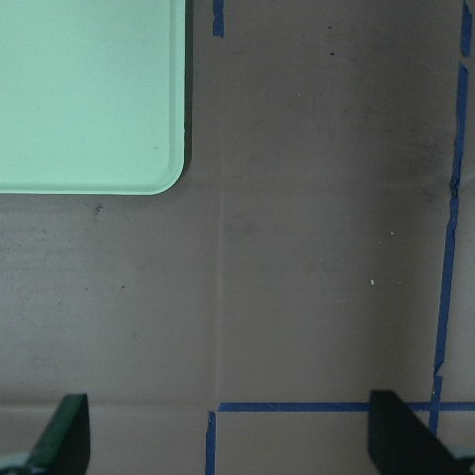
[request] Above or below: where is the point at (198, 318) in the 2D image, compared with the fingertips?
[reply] above
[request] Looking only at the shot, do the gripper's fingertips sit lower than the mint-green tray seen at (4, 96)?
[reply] yes
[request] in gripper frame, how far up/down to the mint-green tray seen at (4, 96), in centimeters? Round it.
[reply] 16 cm up
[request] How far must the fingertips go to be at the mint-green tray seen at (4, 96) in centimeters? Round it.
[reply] 38 cm
